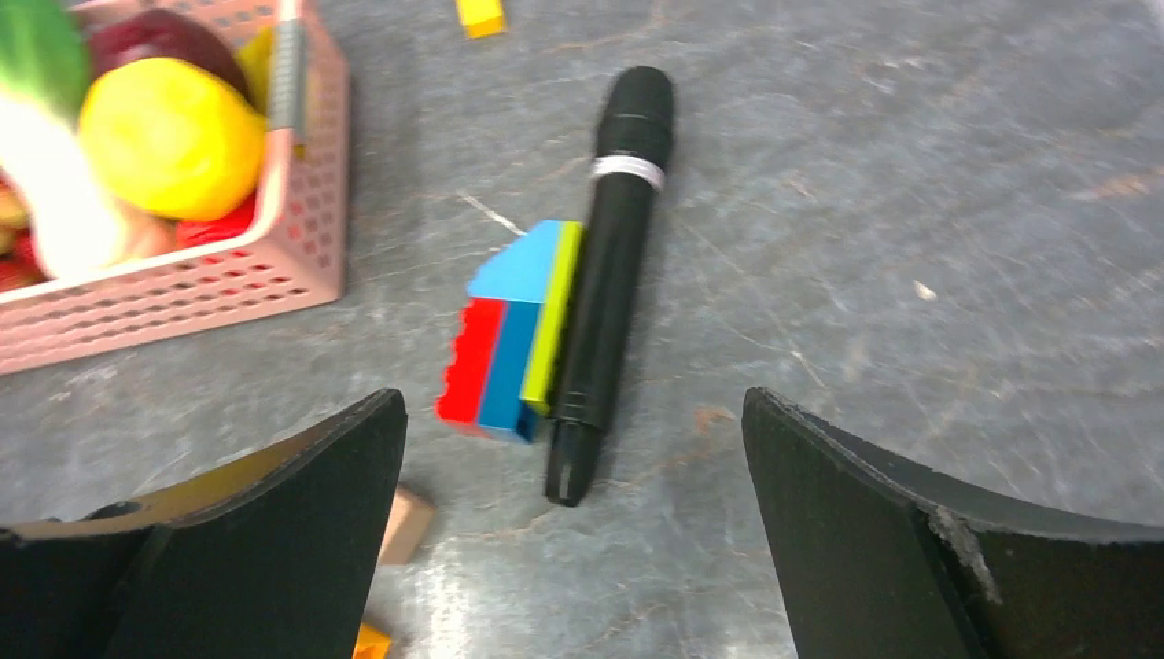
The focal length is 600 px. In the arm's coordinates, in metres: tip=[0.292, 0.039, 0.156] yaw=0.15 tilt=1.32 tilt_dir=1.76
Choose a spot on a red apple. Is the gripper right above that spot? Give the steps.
Red apple: at (155, 33)
Where the gripper would land: (630, 493)
Error right in the picture ≈ -0.222 m
Error up in the picture ≈ 0.217 m
Picture right, in the arm's axes = (cos(yaw), sin(yaw)) = (cos(0.15), sin(0.15)) = (0.989, 0.149)
Picture up, in the arm's axes = (-sin(yaw), cos(yaw)) = (-0.149, 0.989)
Move = error right × picture right + error up × picture up = -0.222 × (0.989, 0.149) + 0.217 × (-0.149, 0.989) = (-0.252, 0.182) m
Target = tip + move = (0.292, 0.039) + (-0.252, 0.182) = (0.040, 0.221) m
Length of the move = √((-0.252)² + 0.182²) = 0.311 m
Lined up (within 0.02 m)? 0.311 ≥ 0.02, so no
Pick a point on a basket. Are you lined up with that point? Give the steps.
Basket: at (255, 275)
Where the gripper would land: (630, 493)
Error right in the picture ≈ -0.184 m
Error up in the picture ≈ 0.107 m
Picture right, in the arm's axes = (cos(yaw), sin(yaw)) = (cos(0.15), sin(0.15)) = (0.989, 0.149)
Picture up, in the arm's axes = (-sin(yaw), cos(yaw)) = (-0.149, 0.989)
Move = error right × picture right + error up × picture up = -0.184 × (0.989, 0.149) + 0.107 × (-0.149, 0.989) = (-0.198, 0.078) m
Target = tip + move = (0.292, 0.039) + (-0.198, 0.078) = (0.094, 0.117) m
Length of the move = √((-0.198)² + 0.078²) = 0.213 m
Lined up (within 0.02 m)? 0.213 ≥ 0.02, so no
